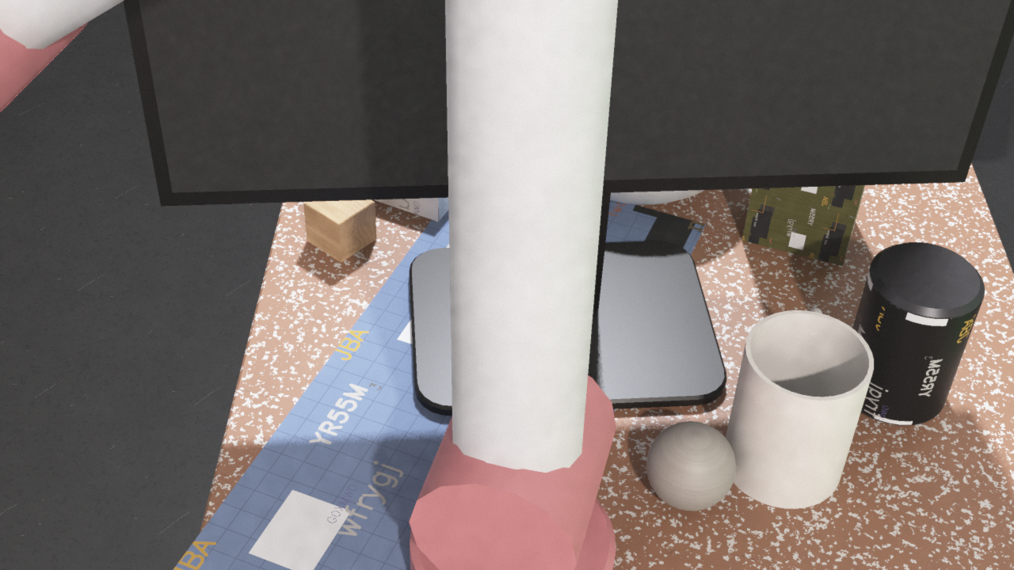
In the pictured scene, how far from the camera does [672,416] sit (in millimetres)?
921

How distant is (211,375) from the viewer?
7.089 feet

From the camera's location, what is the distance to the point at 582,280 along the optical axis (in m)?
0.629

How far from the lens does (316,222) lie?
40.28 inches

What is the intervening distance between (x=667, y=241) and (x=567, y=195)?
0.469 m

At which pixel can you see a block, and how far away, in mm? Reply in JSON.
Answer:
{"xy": [341, 226], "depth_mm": 1007}

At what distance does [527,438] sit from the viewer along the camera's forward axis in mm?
686

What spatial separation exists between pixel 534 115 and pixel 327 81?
11.71 inches

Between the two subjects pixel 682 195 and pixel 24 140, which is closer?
pixel 682 195

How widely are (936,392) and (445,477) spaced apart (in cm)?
37.6

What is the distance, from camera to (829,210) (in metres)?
1.015

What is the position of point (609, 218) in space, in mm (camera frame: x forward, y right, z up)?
(1079, 83, 54)

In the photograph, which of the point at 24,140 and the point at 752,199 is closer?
the point at 752,199

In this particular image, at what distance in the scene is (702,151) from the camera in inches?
34.61

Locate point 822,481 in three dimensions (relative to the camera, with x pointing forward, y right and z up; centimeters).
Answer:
(85.2, 20.2, -12.6)

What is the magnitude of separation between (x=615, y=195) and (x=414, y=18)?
0.303m

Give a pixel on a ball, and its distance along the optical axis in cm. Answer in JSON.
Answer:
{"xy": [691, 465], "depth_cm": 82.3}

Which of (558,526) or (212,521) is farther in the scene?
(212,521)

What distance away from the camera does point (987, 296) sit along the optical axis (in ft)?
3.357
